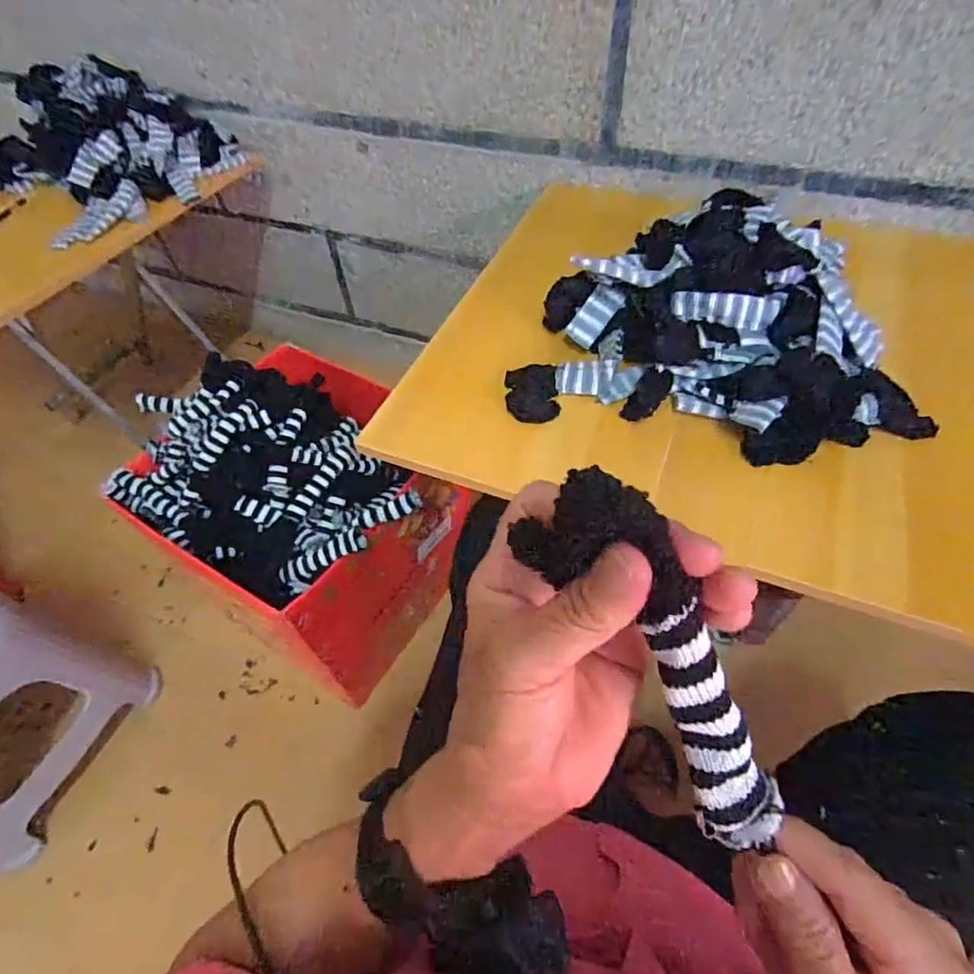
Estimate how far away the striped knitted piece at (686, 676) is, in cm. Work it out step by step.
Endpoints: (560, 492), (783, 819)
True span ≈ 13.1 cm
Apparent span = √((783 − 560)² + (819 − 492)²) = 396 px
Focal length ≈ 560 px
Distance from the camera = focal length × true span / apparent span = 560 × 13.1 / 396 = 18.5 cm
